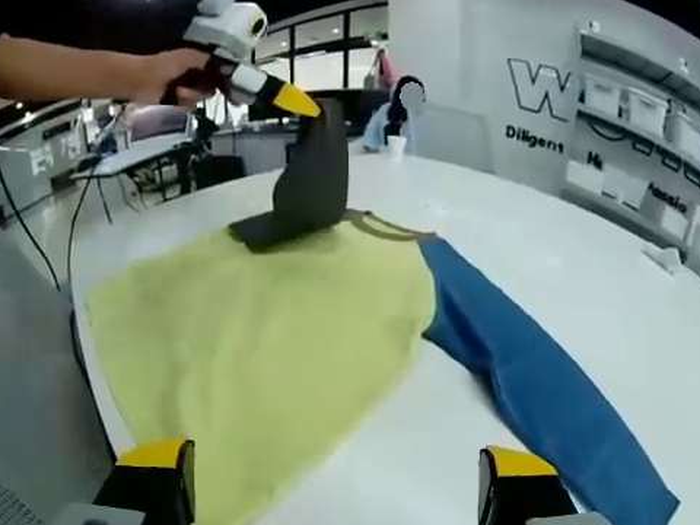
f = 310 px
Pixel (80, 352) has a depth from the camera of 22.5 centimeters.
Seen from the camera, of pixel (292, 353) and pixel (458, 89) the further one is pixel (458, 89).
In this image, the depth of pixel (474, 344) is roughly 24.0 centimeters.
